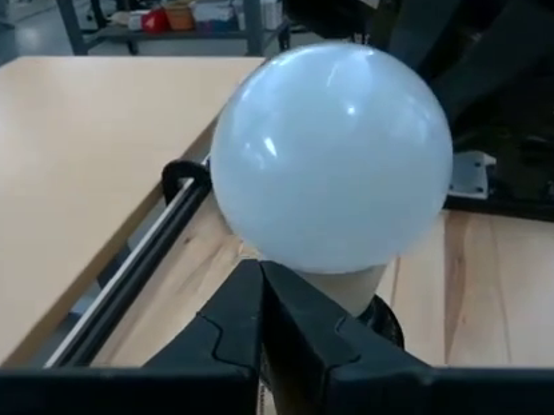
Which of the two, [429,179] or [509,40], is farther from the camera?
[509,40]

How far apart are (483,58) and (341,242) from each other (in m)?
0.094

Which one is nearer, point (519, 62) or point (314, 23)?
point (519, 62)

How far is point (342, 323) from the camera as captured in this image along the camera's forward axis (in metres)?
0.072

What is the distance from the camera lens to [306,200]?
4.07 inches

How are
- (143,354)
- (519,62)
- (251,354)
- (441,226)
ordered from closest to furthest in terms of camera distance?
(251,354)
(519,62)
(143,354)
(441,226)

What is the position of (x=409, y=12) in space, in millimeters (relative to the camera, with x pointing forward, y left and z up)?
(165, -48, 72)

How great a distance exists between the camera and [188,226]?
520 mm

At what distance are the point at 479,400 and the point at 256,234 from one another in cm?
7.8

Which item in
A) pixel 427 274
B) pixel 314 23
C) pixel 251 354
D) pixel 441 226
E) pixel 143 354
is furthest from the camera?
pixel 441 226

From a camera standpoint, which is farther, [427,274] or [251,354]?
[427,274]

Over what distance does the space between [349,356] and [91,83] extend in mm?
1002

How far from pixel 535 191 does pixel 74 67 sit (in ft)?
3.246

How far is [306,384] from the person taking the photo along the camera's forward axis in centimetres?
7.0

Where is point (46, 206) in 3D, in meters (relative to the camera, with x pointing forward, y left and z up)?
(0.555, 0.316, 0.002)

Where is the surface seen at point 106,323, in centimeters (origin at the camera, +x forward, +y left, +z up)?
(39.2, 16.2, -11.0)

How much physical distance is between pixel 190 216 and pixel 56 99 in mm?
538

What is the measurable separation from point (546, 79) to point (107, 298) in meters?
0.385

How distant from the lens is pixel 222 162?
110mm

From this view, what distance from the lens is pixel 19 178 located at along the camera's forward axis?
618mm

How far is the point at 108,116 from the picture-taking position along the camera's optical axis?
0.770 meters

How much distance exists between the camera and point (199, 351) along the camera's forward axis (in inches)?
2.36

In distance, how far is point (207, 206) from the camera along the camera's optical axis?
1.798 ft
